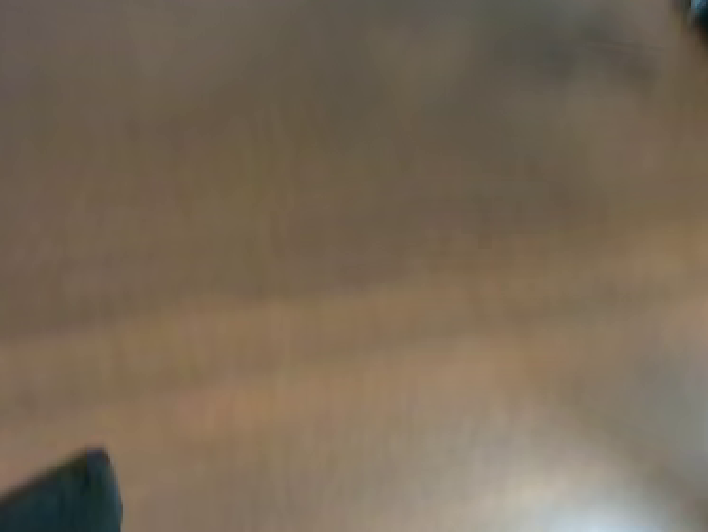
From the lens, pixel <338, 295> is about 41.9 cm away.
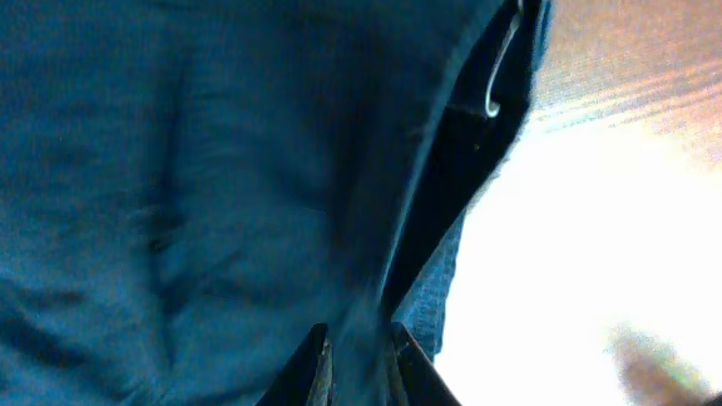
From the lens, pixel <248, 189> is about 23.9 cm away.
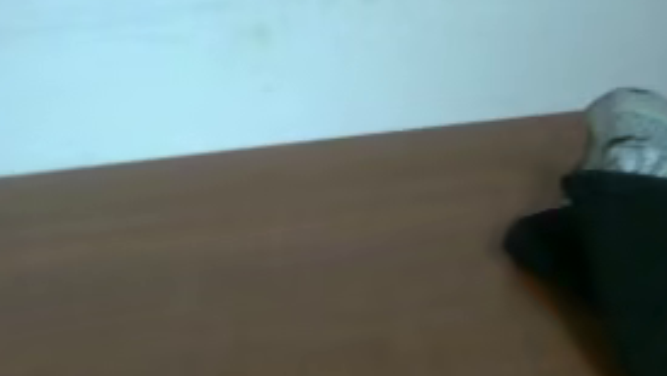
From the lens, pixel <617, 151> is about 42.3 cm away.
